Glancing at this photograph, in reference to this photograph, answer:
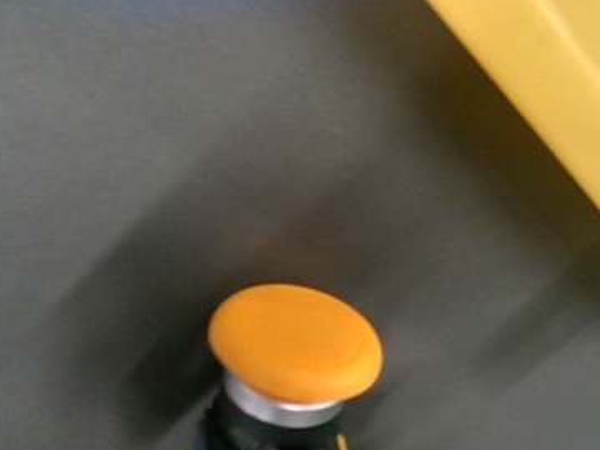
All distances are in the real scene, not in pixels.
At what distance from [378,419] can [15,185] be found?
11.3 centimetres

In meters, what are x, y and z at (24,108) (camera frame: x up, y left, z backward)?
(0.023, 0.056, -0.130)

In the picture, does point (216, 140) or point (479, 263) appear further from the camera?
point (479, 263)

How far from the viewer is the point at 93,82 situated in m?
0.131

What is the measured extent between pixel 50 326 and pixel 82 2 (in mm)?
72

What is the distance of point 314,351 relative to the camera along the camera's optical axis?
136 mm

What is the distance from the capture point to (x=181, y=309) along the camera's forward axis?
15.4 cm

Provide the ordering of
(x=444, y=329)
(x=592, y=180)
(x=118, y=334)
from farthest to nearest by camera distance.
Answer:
1. (x=444, y=329)
2. (x=118, y=334)
3. (x=592, y=180)

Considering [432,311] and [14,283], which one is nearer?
[14,283]

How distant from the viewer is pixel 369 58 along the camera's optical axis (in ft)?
0.464

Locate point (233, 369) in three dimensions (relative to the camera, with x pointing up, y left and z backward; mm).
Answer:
(-31, 14, -134)

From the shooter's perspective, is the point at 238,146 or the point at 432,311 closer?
the point at 238,146

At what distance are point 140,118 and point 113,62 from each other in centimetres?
1.2

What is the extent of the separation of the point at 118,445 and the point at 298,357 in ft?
0.210

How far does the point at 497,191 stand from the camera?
0.161 m

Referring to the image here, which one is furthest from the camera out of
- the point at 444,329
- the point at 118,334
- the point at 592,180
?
the point at 444,329

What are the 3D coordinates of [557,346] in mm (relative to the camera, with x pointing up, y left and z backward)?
(-35, -74, -184)

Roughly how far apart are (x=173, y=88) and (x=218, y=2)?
0.019 m

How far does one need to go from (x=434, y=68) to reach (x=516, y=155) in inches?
1.22

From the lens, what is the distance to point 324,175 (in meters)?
0.149

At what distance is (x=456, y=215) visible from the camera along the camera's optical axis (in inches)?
6.32

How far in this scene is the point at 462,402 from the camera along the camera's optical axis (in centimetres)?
18.4

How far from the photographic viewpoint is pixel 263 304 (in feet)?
0.483
